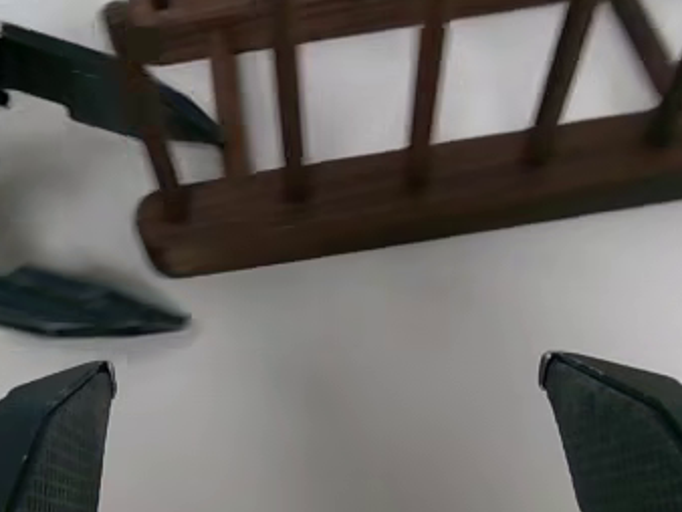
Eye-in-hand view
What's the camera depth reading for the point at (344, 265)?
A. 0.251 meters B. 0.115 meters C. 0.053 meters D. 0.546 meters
A
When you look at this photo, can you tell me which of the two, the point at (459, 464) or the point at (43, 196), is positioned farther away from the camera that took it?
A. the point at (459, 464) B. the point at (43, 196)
B
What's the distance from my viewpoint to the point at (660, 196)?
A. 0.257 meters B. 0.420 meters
A
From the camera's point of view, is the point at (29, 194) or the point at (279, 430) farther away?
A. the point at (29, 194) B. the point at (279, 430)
A
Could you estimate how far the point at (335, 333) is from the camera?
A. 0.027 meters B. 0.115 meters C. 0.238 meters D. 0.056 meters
C
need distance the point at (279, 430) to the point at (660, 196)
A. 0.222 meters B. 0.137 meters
B
